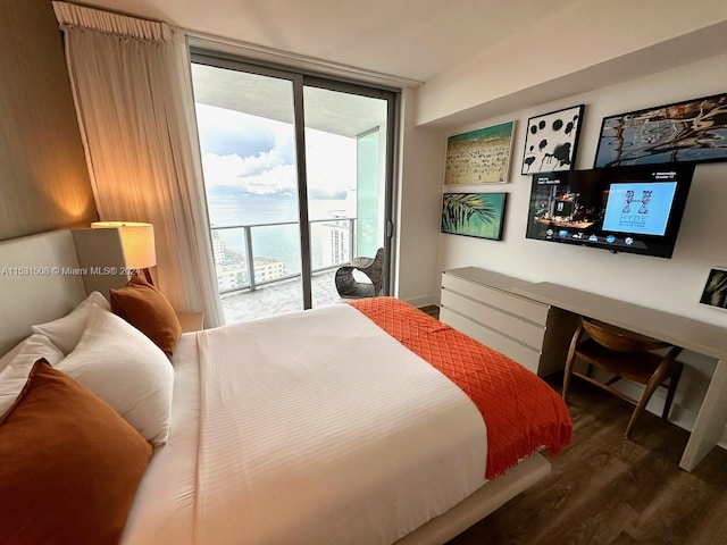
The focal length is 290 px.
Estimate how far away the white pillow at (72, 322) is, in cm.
116.7
